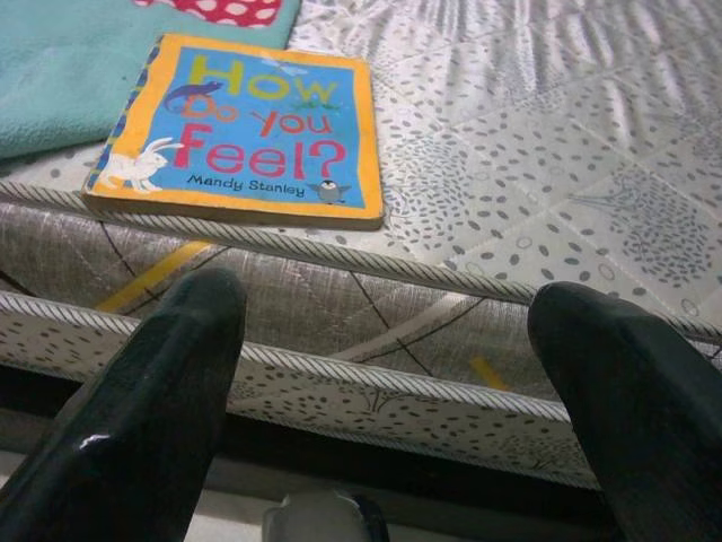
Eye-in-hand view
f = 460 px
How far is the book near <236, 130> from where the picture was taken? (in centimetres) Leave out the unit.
31.3
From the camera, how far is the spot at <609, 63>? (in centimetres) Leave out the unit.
44.4
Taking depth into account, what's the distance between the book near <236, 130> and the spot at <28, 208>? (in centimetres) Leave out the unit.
13.3
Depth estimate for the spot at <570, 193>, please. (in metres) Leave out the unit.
0.318
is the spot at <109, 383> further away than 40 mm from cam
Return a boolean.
true
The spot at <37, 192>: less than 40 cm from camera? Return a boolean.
true
